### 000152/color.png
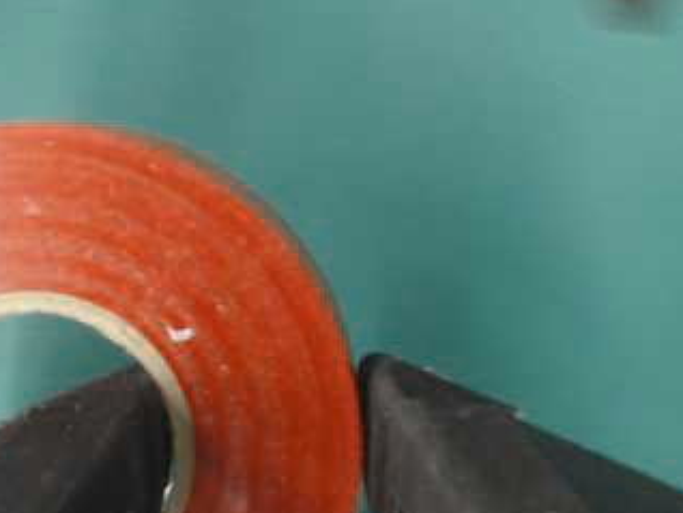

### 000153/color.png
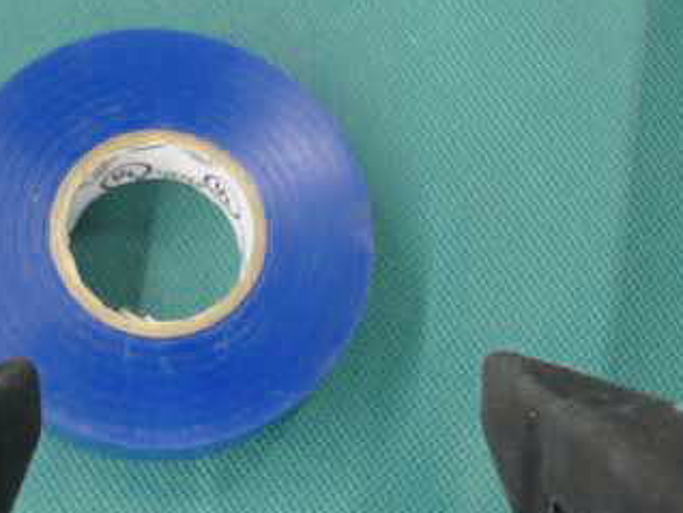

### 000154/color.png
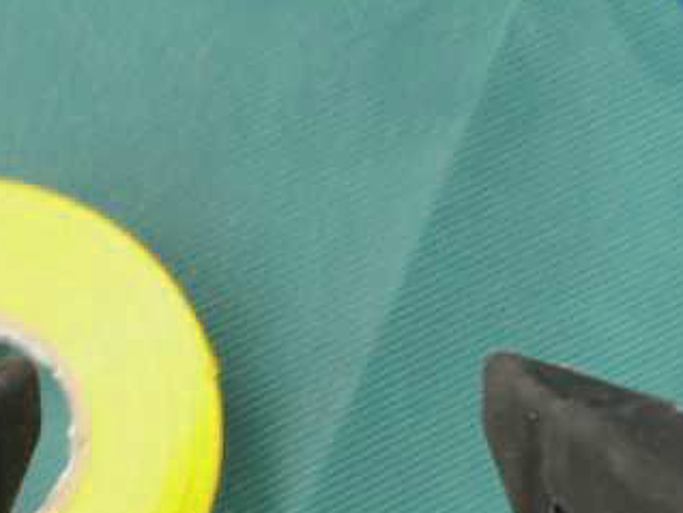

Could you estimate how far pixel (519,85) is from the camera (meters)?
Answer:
0.234 m
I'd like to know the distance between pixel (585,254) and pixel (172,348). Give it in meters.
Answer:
0.073 m
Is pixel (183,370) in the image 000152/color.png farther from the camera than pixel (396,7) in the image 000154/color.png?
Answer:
no
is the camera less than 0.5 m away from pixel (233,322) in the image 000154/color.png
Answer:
yes
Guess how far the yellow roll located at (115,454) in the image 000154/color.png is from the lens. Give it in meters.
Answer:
0.192 m
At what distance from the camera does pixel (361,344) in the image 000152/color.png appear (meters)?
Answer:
0.219 m
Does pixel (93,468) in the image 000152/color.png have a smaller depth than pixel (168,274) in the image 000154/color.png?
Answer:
yes
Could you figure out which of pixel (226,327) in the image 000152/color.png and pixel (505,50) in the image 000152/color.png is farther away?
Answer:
pixel (505,50) in the image 000152/color.png
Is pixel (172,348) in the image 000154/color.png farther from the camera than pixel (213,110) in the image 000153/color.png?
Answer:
no
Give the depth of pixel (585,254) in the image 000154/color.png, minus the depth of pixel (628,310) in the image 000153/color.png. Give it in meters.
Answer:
-0.036 m
